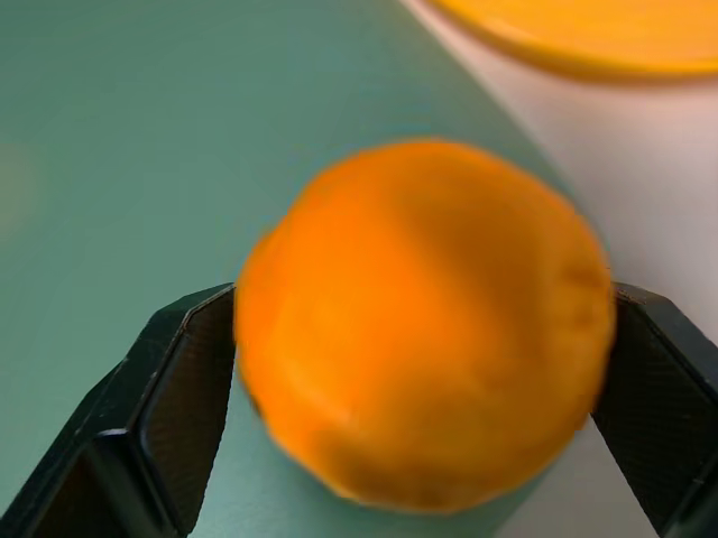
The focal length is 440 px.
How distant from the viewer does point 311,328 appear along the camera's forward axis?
0.210ft

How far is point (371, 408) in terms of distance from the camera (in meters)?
0.06

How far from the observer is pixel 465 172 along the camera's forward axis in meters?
0.07

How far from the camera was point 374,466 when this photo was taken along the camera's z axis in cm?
6.1

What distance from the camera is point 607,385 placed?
0.08m

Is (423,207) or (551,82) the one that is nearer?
(423,207)

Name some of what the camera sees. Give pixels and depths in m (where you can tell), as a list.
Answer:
- orange [425, 325]: 0.061 m
- yellow plate [582, 35]

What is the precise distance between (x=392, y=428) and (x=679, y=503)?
4.3 centimetres

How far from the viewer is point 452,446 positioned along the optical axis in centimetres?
6.0

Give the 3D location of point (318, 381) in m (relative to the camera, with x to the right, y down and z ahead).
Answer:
(-0.005, 0.016, 0.062)

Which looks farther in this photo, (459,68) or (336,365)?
(459,68)

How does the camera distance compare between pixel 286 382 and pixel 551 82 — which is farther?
pixel 551 82

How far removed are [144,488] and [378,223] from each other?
50mm

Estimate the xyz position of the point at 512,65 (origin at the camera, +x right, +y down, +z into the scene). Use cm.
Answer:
(5.5, -7.1, 15.4)

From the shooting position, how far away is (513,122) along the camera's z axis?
0.15m

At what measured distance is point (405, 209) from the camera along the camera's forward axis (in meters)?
0.07
